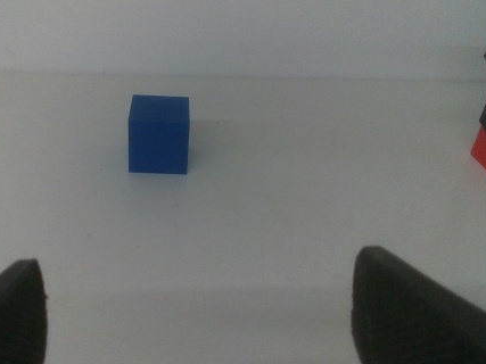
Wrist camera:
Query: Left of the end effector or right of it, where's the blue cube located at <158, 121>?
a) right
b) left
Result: b
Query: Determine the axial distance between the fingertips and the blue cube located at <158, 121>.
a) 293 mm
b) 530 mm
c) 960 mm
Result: a
